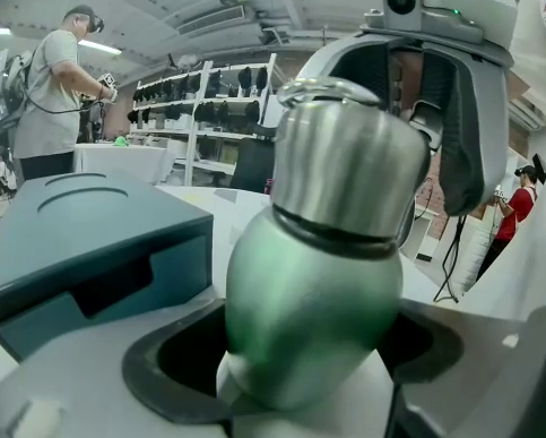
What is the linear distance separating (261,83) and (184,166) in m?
1.58

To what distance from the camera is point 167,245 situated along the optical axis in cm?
10.9

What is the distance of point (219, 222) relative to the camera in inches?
11.37

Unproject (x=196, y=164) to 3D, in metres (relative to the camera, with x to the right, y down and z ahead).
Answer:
(-1.076, -0.740, 2.253)

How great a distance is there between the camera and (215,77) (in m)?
1.79

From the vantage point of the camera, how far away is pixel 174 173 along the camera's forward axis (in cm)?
248.0

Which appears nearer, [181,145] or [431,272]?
[431,272]

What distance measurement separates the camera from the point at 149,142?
2.50 meters

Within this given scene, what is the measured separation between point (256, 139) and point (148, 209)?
1.78 m

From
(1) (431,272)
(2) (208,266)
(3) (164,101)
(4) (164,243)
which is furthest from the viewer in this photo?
(3) (164,101)

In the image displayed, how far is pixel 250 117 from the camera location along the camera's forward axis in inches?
67.10

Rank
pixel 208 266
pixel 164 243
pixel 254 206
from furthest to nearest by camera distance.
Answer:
1. pixel 254 206
2. pixel 208 266
3. pixel 164 243

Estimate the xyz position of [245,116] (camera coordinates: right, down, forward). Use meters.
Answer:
(-0.335, -1.159, 1.768)

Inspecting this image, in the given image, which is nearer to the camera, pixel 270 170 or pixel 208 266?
pixel 208 266

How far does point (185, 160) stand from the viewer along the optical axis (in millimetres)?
2301

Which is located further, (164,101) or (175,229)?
(164,101)

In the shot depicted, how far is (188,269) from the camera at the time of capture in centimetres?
13.1

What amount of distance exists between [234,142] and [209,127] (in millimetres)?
392

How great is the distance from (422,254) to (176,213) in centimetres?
284.6

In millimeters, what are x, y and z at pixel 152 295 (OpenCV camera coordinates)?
(-90, 55, 109)

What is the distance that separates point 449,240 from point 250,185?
265.8 centimetres

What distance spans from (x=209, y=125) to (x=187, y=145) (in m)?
0.49

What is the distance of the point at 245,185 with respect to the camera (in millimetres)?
1715
